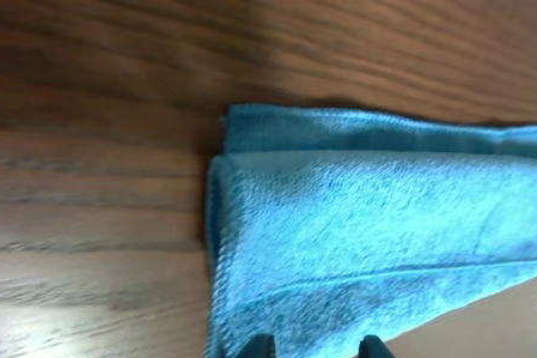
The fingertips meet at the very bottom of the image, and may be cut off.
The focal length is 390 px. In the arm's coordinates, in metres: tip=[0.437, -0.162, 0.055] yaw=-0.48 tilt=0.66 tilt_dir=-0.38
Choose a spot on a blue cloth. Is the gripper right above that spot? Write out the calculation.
Blue cloth: at (386, 216)
Where the gripper would land: (224, 273)
Offset right in the picture ≈ 0.078 m
Offset up in the picture ≈ 0.002 m
Picture right, in the arm's axes = (cos(yaw), sin(yaw)) = (cos(-0.48), sin(-0.48)) = (0.887, -0.462)
Picture up, in the arm's axes = (-sin(yaw), cos(yaw)) = (0.462, 0.887)
Move = offset right * picture right + offset up * picture up = 0.078 * (0.887, -0.462) + 0.002 * (0.462, 0.887) = (0.070, -0.034) m
Target = tip + move = (0.437, -0.162) + (0.070, -0.034) = (0.507, -0.196) m
Length of the move = sqrt(0.070^2 + (-0.034)^2) = 0.078 m
Lined up (within 0.02 m)? 0.078 >= 0.02, so no
